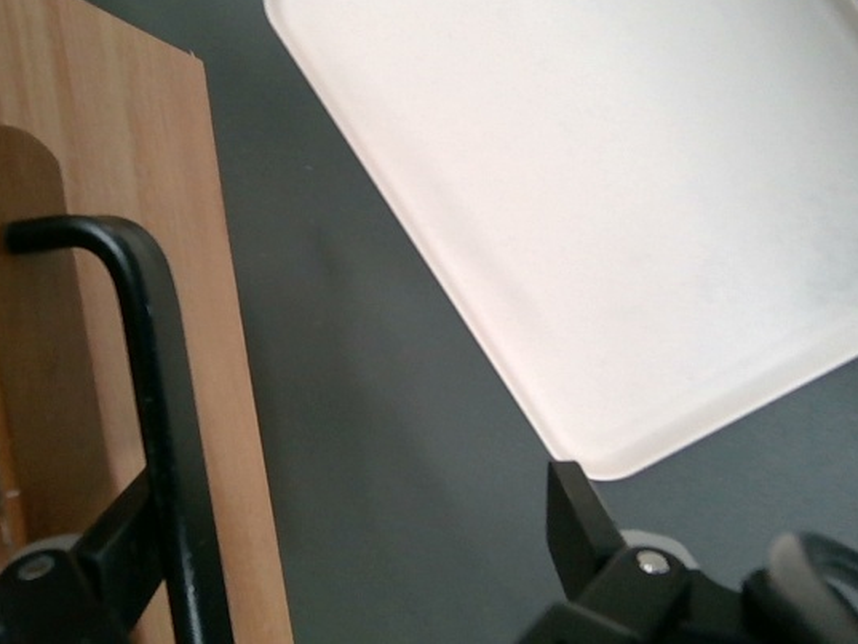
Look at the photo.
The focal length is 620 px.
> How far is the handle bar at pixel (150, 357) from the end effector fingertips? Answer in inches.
2.4 inches
